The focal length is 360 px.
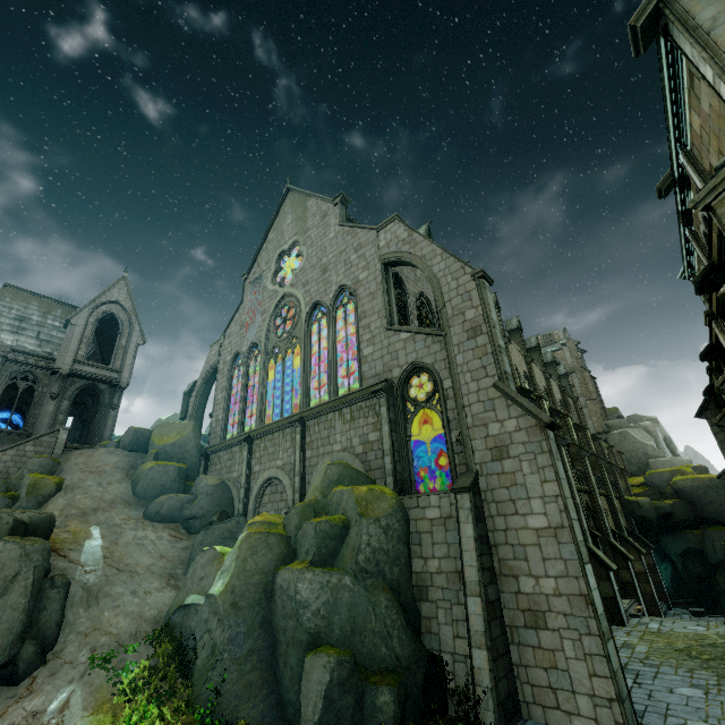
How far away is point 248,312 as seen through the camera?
28.2 meters

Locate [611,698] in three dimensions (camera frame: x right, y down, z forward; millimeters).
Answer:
(5997, 8100, 8742)

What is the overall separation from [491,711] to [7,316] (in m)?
35.5

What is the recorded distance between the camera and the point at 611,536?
78.3 ft

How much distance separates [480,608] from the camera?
10141mm

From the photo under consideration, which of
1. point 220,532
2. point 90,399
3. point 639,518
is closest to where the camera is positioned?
point 220,532

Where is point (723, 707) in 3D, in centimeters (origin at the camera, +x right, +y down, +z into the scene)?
(961, 919, 966)

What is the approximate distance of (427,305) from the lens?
2323 cm

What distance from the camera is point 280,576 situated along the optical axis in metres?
11.1

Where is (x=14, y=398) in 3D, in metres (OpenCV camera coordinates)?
(-28.14, 2.88, 29.28)

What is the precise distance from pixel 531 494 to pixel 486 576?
9.08 feet

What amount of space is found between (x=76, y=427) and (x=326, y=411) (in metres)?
26.9

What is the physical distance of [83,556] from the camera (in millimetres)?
14070

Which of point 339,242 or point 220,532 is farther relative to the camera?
point 339,242

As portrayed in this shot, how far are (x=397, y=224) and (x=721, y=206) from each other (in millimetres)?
14842

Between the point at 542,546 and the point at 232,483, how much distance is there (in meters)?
17.5

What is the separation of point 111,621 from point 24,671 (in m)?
2.22

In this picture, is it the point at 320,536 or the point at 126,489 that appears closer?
the point at 320,536

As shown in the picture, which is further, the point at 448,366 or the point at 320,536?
the point at 448,366

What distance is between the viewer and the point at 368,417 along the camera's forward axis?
16391 millimetres

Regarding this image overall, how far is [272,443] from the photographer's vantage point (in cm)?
2069

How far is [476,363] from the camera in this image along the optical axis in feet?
45.1

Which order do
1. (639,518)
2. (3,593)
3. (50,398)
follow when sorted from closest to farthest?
(3,593)
(50,398)
(639,518)
